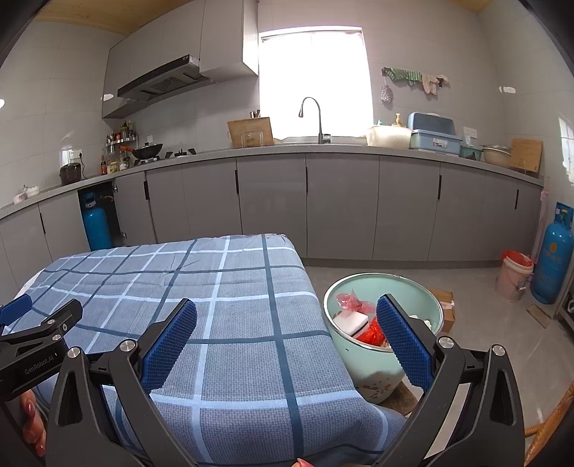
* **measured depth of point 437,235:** 1.196 metres
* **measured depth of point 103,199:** 1.569 metres
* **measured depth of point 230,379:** 0.219 metres
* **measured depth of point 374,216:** 1.252 metres
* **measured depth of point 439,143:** 1.174 metres
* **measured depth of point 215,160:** 1.321 metres
